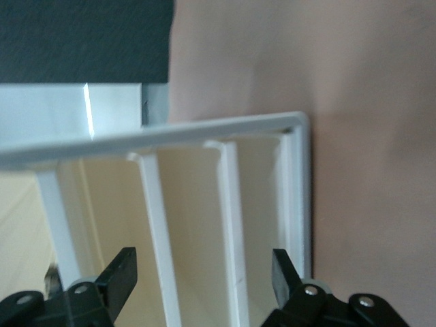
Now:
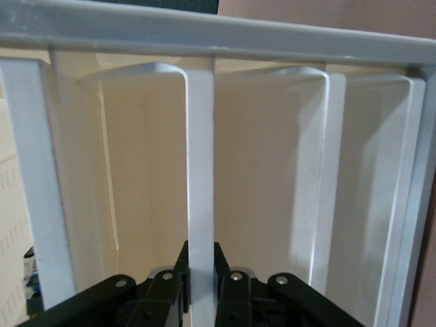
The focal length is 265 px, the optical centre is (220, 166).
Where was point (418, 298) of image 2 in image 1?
[313, 272]
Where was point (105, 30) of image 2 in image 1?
[87, 153]
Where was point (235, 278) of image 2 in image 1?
on the gripper
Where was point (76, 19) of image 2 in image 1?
[72, 151]
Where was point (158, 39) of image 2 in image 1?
[116, 152]
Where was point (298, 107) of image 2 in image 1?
[213, 163]
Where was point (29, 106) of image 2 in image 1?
[50, 198]
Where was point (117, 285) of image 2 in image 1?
on the gripper
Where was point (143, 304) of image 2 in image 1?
on the gripper
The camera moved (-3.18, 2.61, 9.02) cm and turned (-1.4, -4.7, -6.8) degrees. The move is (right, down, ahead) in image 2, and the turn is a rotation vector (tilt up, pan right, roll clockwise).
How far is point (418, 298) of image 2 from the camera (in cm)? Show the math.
Match in image 1: (313, 272)
Lens distortion: small
Corrected for the turn = (313, 272) rotated by (1.4, 4.7, 6.8) degrees = (324, 279)
Shift in x = 324 - 418 = -94 px
Pixels from centre = 324 - 220 = 104 px
Depth = (focal length * move right - pixels from centre * move ahead) / shift = (265 * (-3.18) - 104 * 9.02) / (-94) = (-842.7 - 938.08) / (-94) = -1780.78 / (-94) = 18.9 cm
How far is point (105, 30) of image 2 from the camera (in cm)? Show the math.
Match in image 1: (87, 153)
Lens distortion: small
Corrected for the turn = (87, 153) rotated by (1.4, 4.7, 6.8) degrees = (116, 133)
Shift in y = 133 - 30 = 103 px
Pixels from centre = 133 - 166 = -33 px
Depth = (focal length * move down - pixels from centre * move ahead) / shift = (265 * 2.61 - (-33) * 9.02) / 103 = (691.65 - (-297.66)) / 103 = 989.31 / 103 = 9.6 cm
